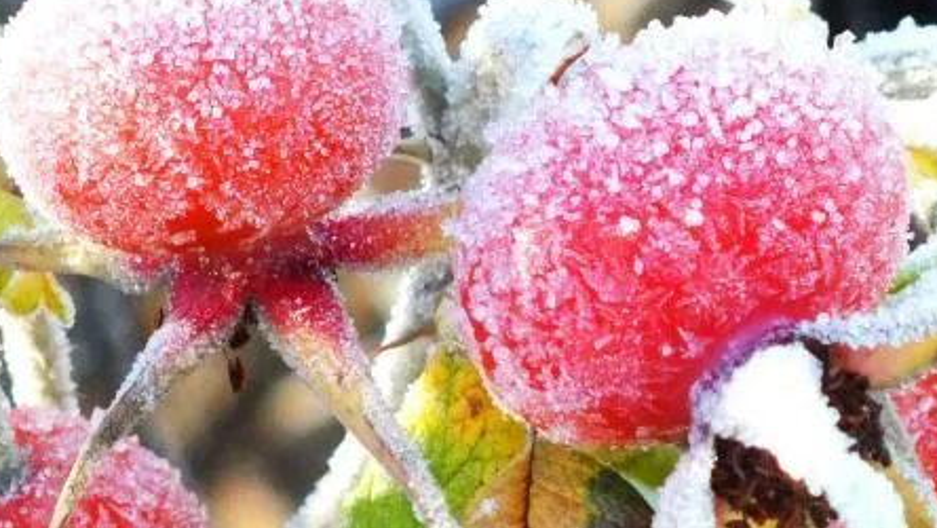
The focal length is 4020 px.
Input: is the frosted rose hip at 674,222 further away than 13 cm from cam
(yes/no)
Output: yes
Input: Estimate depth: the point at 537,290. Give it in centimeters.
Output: 19.6
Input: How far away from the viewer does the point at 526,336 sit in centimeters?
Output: 19.7
